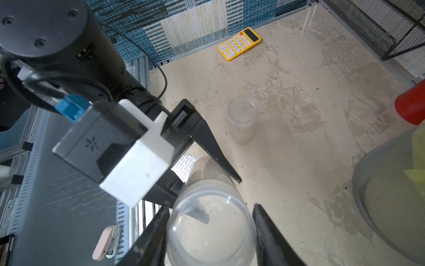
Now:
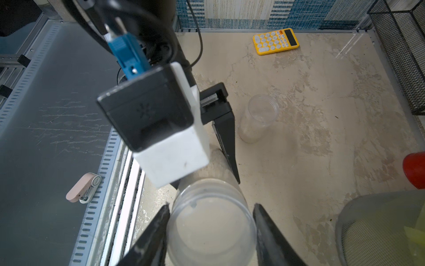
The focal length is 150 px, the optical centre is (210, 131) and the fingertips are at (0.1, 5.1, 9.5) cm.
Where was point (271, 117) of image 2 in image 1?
[253, 113]
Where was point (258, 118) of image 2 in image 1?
[244, 118]
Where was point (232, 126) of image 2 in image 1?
[208, 132]
